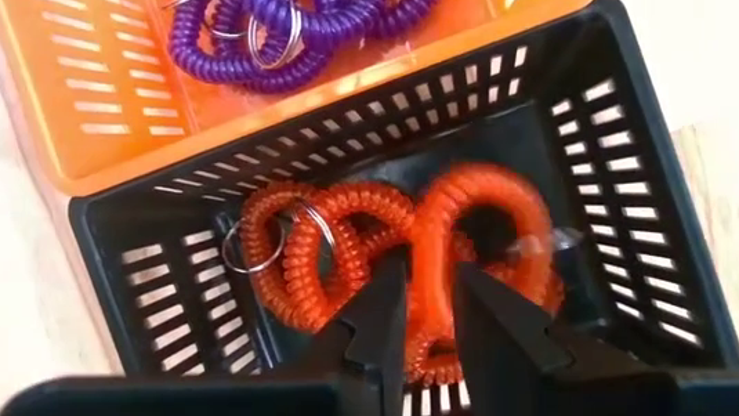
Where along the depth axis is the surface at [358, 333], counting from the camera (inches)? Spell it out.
three inches
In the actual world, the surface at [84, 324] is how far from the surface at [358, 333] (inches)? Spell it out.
seven inches
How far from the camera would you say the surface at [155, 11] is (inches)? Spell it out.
seven inches
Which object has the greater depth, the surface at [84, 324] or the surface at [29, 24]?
the surface at [84, 324]
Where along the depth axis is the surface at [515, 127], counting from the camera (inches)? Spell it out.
six inches
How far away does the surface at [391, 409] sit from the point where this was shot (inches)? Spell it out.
three inches
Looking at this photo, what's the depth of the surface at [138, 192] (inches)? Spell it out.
five inches
